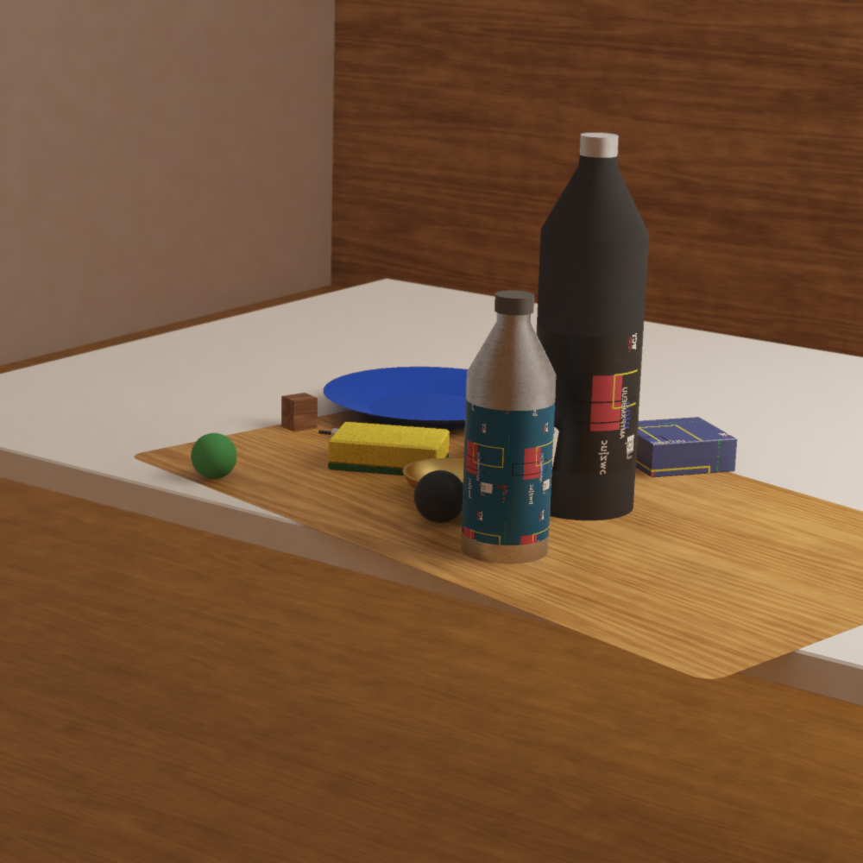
<question>How far away does point (x=506, y=508) sit from the point where this was shot?</question>
<answer>The depth is 155 centimeters.</answer>
<question>Give the 3D distance separating point (x=792, y=598) and the ball seen at (x=439, y=496).</question>
<answer>30 centimeters or so.</answer>
<question>Estimate how far from the lens the block seen at (x=299, y=412) is.</question>
<answer>Estimated at 190 centimeters.</answer>
<question>Along the viewing direction, how far away is the ball seen at (x=439, y=496)?</question>
<answer>I'd say 163 centimeters.</answer>
<question>Depth reading at the bottle seen at (x=508, y=440)?</question>
<answer>I'd estimate 153 centimeters.</answer>
<question>How far does point (x=472, y=313) sit from the bottle seen at (x=508, y=440)?</question>
<answer>Straight line: 91 centimeters.</answer>
<question>Find which of point (x=404, y=389) and point (x=792, y=598) lies farther from the camera.</question>
<answer>Point (x=404, y=389) is farther.</answer>
<question>Depth of point (x=507, y=324) from the viewer?</question>
<answer>Point (x=507, y=324) sits about 153 centimeters away.</answer>
